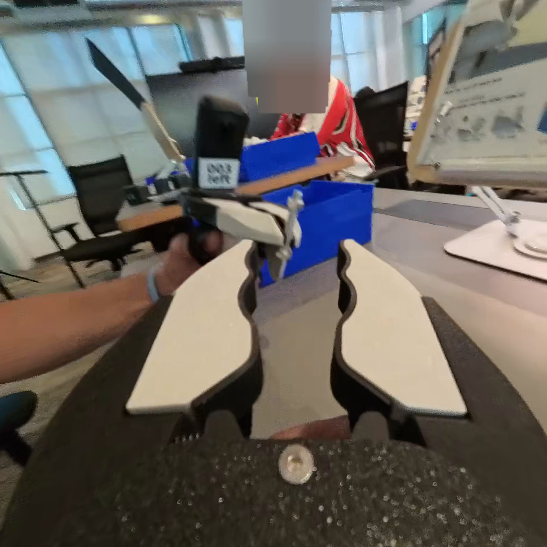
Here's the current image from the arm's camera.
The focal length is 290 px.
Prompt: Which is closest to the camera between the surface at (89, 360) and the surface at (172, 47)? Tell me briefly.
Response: That would be the surface at (89, 360).

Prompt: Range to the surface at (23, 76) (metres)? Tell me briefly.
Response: Somewhere near 3.97 m.

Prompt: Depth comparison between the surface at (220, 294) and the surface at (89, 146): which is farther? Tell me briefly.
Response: My answer is the surface at (89, 146).

